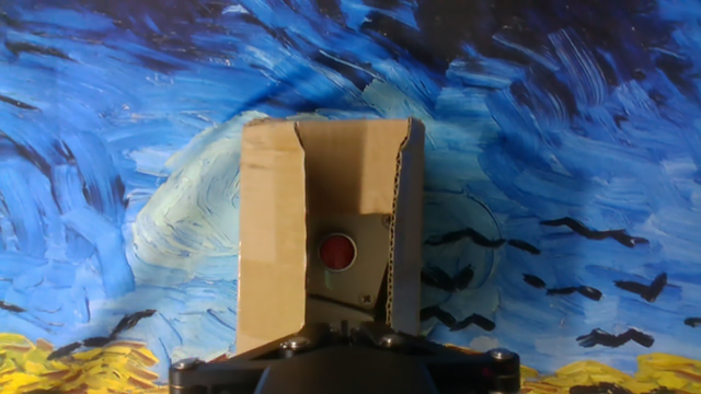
Query: What would you say the width of the red button at 336,247 is (cm)?
Result: That'd be about 2.5 cm.
Query: Find the distance between the red button at 336,247 and the camera. I need it in cm.
Result: Maybe 34.1 cm.
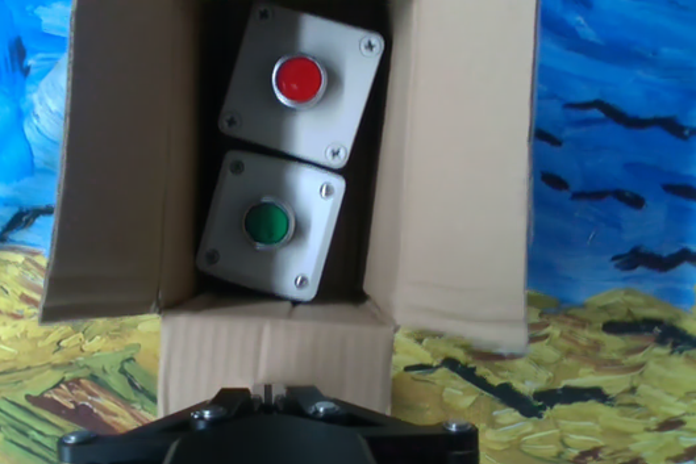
Query: Find the distance between the red button at 299,76 and the camera. I need it in cm.
Result: Maybe 30.3 cm.
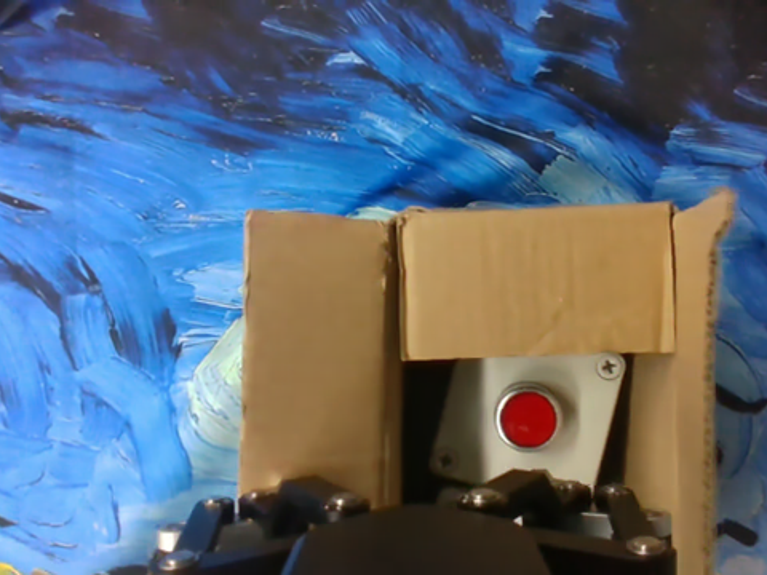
Query: Find the distance between the red button at 526,409 and the camera. I need it in cm.
Result: Maybe 31.4 cm.
